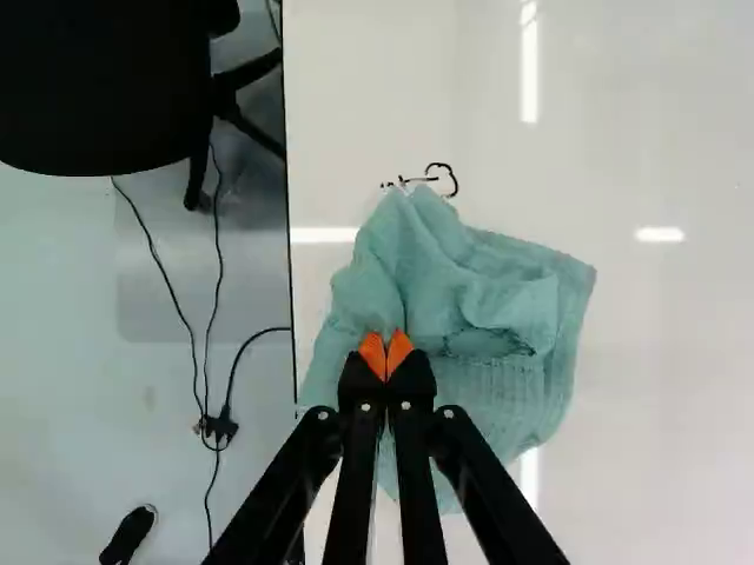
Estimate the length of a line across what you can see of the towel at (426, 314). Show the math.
True span ≈ 19.3 cm
Opposite edges: (330, 291), (576, 352)
Span in the image = √((576 − 330)² + (352 − 291)²) = 253 px
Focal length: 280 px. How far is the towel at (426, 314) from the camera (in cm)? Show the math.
Depth = focal length × true span / span in the image = 280 × 19.3 / 253 = 21.4 cm
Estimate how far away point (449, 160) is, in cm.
21.4
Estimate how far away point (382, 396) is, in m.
0.132
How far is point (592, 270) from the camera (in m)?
0.212
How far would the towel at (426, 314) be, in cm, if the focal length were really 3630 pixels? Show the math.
Depth = focal length × true span / span in the image = 3630 × 19.3 / 253 = 276.9 cm
